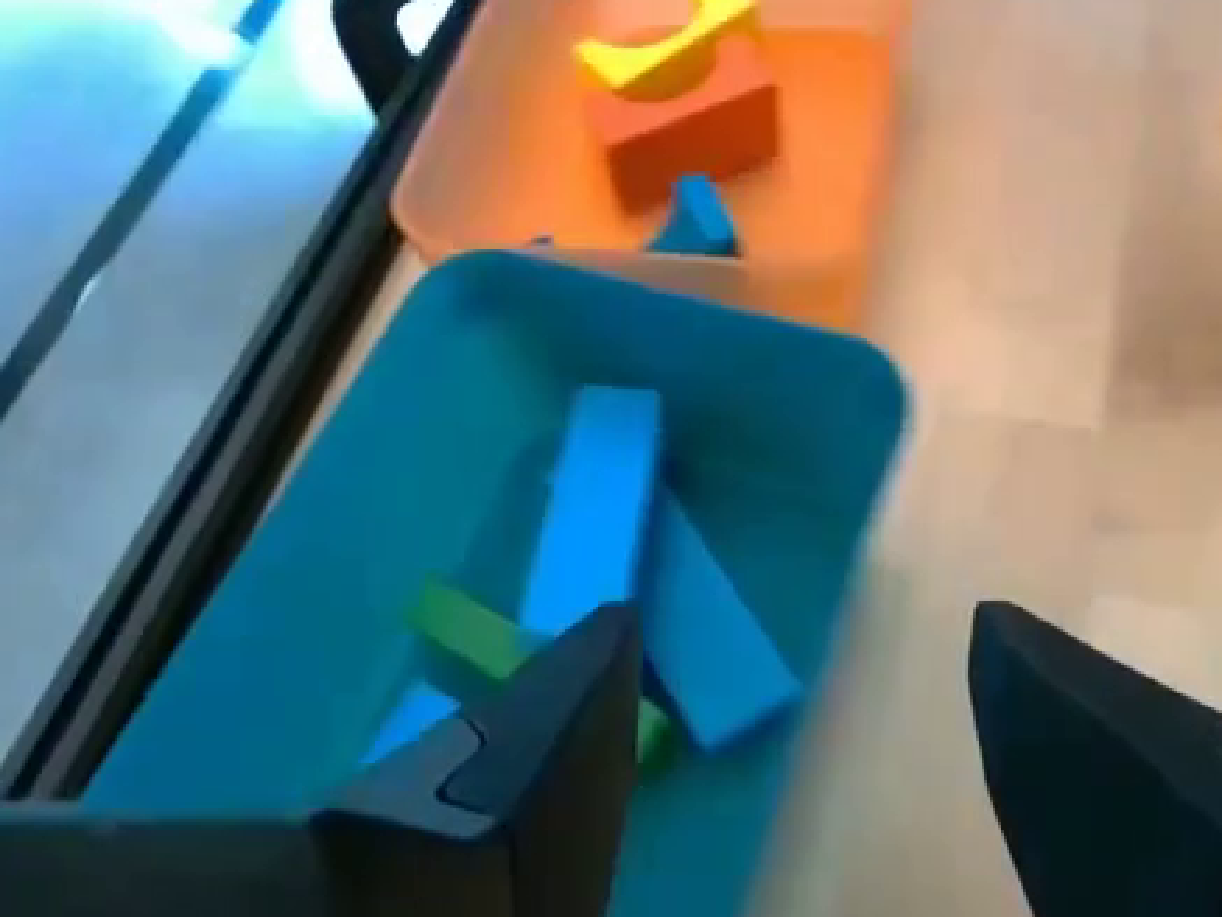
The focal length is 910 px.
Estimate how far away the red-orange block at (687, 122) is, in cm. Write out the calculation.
Actual span ≈ 6.1 cm
Edge pixels: (607, 155), (776, 87)
Apparent span = √((776 - 607)² + (155 - 87)²) = 182 px
Depth = focal length × actual span / apparent span = 910 × 6.1 / 182 = 30.5 cm
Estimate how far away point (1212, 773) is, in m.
0.065
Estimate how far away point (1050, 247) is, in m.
0.287
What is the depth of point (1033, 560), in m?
0.241
